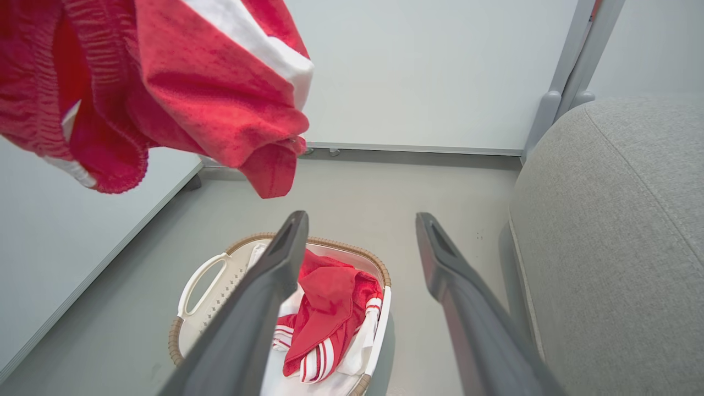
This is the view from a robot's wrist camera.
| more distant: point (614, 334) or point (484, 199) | point (484, 199) |
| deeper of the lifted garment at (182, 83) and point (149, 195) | point (149, 195) |
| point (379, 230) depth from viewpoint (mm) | 658 |
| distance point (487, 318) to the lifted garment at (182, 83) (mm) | 140 |
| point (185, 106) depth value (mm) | 114 |
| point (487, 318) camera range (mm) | 64 |
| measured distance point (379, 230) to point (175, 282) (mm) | 491 |
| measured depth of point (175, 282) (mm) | 613 |
